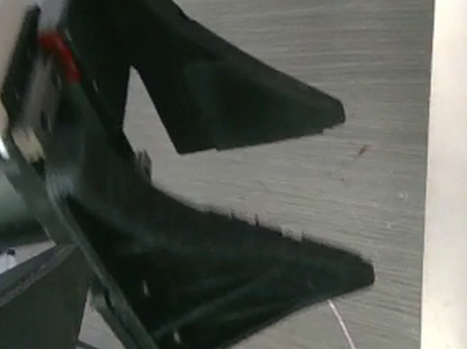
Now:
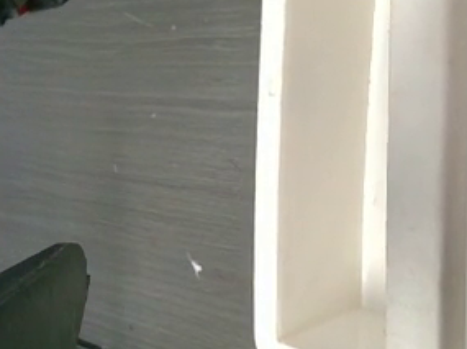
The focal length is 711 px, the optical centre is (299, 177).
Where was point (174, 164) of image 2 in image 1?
[202, 183]
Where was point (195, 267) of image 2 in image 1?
hidden
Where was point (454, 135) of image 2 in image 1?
out of view
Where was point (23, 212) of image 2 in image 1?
hidden
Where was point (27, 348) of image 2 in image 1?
on the gripper
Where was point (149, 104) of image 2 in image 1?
hidden
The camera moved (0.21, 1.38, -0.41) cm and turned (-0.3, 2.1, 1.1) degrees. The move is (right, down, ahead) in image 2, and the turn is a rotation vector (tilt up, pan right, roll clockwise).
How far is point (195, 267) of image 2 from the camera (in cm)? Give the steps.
In image 1: hidden, so can't triangulate
Estimated depth ~ 56.2 cm
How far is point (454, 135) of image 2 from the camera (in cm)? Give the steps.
In image 1: out of view, so can't triangulate
Estimated depth ~ 15.5 cm
